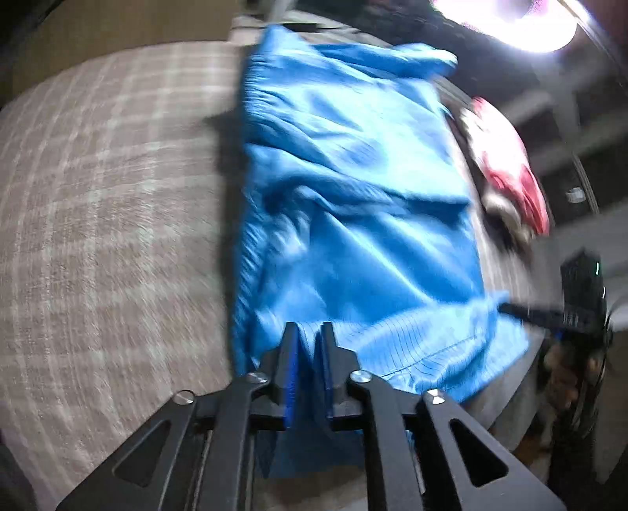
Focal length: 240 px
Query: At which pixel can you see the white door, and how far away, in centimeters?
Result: Not in the image.
Query: What's the distance to the checked beige blanket located at (110, 219) from the camera position? Use centimeters. Digits only.
Result: 12.1
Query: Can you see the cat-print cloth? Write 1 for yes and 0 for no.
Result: 0
Query: Roughly how far is the spot at pixel (377, 338) from the spot at pixel (134, 320) in the actual scene? Use centimeters. Digits only.
Result: 15.1
Query: The spot at pixel (249, 467) from the spot at pixel (165, 251), distance? Use centimeters. Digits only.
Result: 13.5
